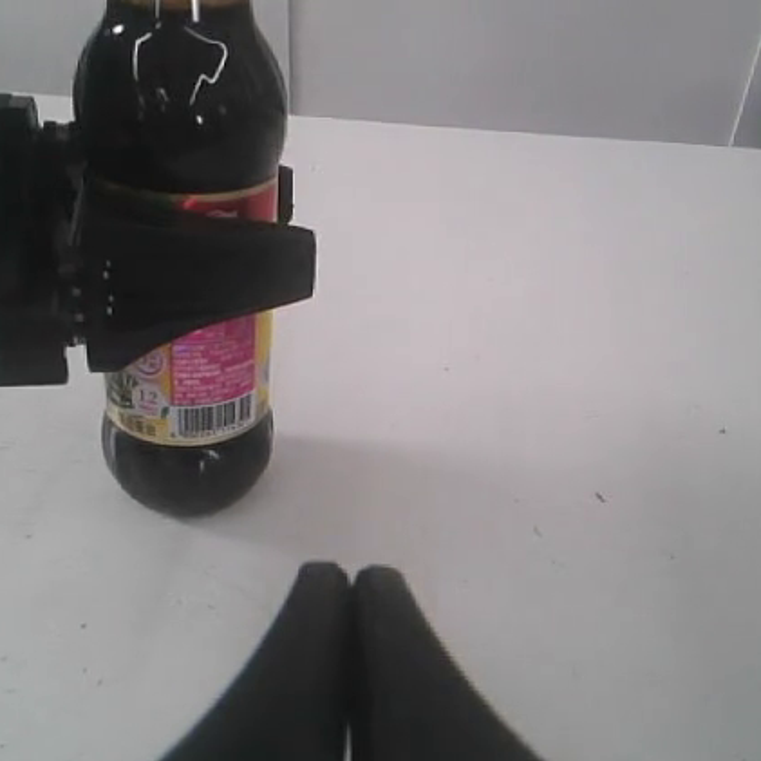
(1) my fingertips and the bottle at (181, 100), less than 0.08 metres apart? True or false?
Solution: false
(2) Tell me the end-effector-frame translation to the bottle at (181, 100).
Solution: left: 0.043 metres, up: 0.063 metres, forward: 0.156 metres
